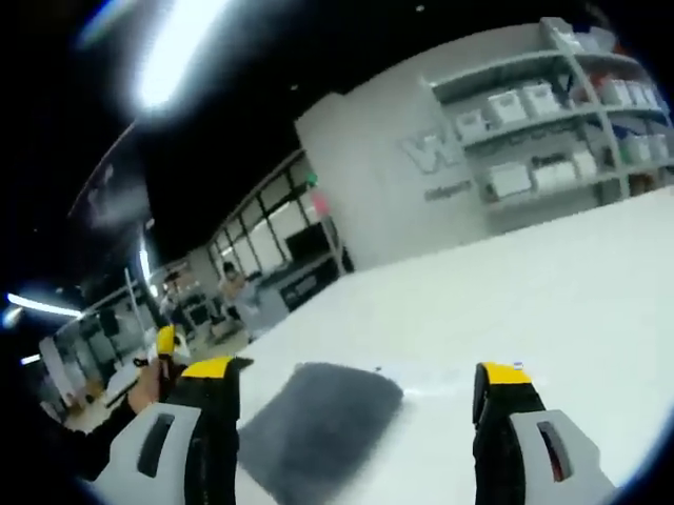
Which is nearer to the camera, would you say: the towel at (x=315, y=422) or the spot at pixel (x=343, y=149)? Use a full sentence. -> For the towel at (x=315, y=422) versus the spot at pixel (x=343, y=149), closer to the camera is the towel at (x=315, y=422).
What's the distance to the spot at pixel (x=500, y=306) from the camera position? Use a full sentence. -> Along the camera's viewing axis, the spot at pixel (x=500, y=306) is 32.5 cm out.
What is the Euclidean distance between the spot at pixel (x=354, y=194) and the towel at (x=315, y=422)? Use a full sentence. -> Measured point to point, the spot at pixel (x=354, y=194) and the towel at (x=315, y=422) are 289.6 cm apart.
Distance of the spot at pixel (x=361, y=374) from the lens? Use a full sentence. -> The spot at pixel (x=361, y=374) appears at a camera distance of 26.1 cm.
